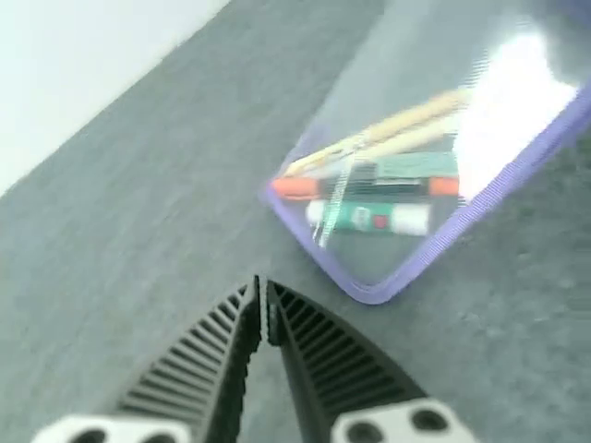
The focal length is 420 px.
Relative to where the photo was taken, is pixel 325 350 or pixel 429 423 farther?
pixel 325 350

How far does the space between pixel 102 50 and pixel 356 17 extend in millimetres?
247

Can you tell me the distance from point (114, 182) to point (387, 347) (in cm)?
27.9

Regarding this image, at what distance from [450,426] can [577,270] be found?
0.23 meters

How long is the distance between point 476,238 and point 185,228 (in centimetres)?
21.7

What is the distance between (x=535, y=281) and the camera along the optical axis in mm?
252

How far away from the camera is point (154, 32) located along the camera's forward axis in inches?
16.93

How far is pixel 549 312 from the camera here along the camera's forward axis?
0.24m

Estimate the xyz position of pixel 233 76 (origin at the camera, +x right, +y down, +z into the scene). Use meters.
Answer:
(-0.060, -0.143, 0.409)

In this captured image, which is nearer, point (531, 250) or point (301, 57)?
point (531, 250)

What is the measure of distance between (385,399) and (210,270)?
0.25 m

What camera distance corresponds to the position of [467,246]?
0.894 feet

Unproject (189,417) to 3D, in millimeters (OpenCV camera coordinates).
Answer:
(-19, 36, 76)

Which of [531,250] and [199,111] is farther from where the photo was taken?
[199,111]

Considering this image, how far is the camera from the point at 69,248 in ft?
1.18

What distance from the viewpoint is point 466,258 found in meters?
0.27

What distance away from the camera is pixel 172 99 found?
0.41 m

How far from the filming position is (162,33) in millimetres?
436

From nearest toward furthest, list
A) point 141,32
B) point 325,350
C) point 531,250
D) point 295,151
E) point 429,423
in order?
point 429,423
point 325,350
point 531,250
point 295,151
point 141,32

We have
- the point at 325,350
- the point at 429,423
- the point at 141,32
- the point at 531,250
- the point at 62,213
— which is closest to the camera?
the point at 429,423

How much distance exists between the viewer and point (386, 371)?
8.8 centimetres

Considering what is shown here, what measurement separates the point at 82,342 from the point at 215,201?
0.475ft

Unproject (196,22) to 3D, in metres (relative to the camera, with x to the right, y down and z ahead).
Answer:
(-0.106, -0.216, 0.454)
